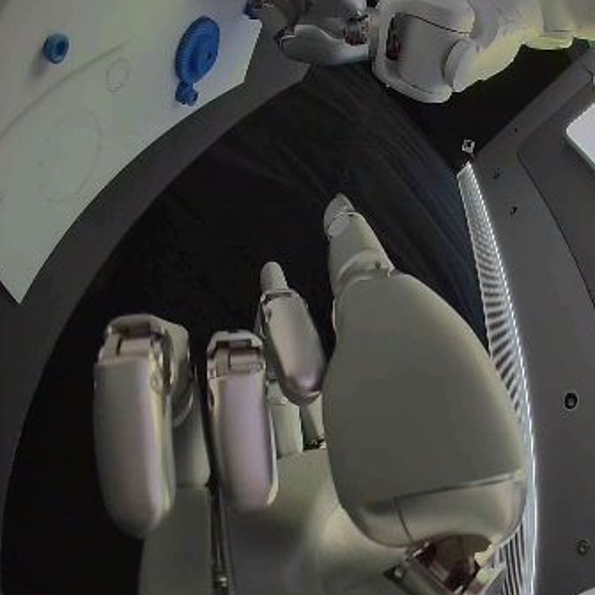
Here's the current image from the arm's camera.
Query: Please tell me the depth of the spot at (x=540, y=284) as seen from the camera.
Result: 99.3 centimeters.
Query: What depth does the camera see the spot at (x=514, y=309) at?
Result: 114.7 centimeters.
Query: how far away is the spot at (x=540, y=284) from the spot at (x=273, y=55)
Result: 172.0 centimeters.
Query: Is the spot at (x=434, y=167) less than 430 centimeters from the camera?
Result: Yes.
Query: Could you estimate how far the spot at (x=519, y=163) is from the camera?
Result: 139.7 centimeters.
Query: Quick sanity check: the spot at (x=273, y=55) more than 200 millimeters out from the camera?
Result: Yes.
